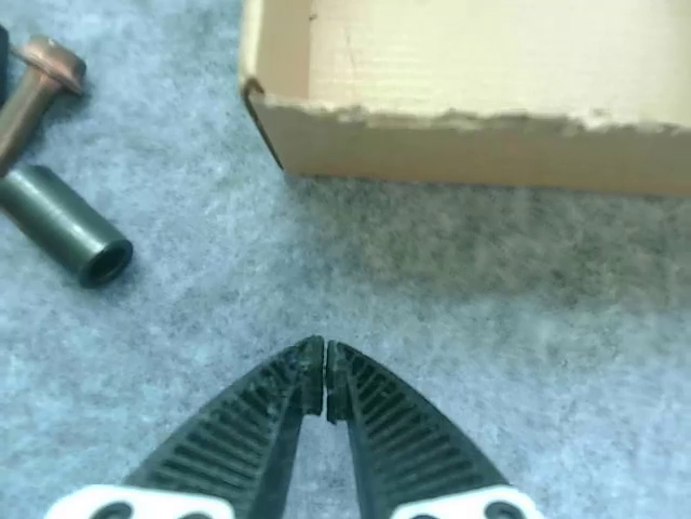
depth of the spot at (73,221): 13.1cm
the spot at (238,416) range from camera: 9.6cm
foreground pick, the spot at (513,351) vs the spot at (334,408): The spot at (334,408)
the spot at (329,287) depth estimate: 14.0cm
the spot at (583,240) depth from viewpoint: 14.2cm
